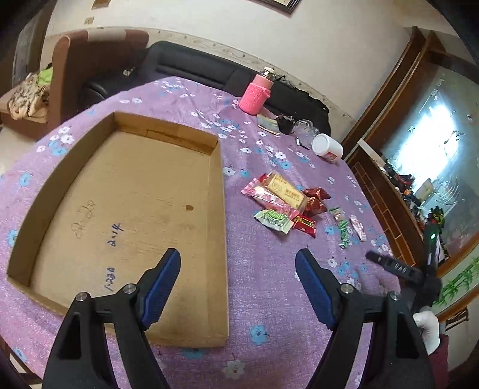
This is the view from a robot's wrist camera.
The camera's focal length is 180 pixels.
<question>which of the purple flowered tablecloth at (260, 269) and the red bar does the camera see from farther away</question>
<answer>red bar</answer>
<question>which of the pink flask and the empty cardboard box does the camera see from farther away</question>
<answer>pink flask</answer>
<question>which of the biscuit pack at (284, 191) and the white-red packet does the camera see from farther away</question>
<answer>white-red packet</answer>
<question>which of the green pack at (274, 220) and the black sofa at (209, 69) does the camera see from farther away</question>
<answer>black sofa</answer>
<question>The green pack at (274, 220) less wide than 2 in? True or false?</question>
<answer>True</answer>
